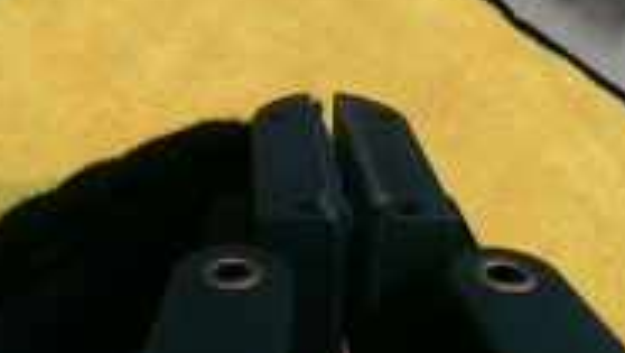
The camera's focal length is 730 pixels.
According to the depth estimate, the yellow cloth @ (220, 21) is 24.9 cm from the camera.
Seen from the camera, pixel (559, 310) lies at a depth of 6.9 cm.
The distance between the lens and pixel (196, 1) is 25.1 cm.
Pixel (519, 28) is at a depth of 32.5 cm.
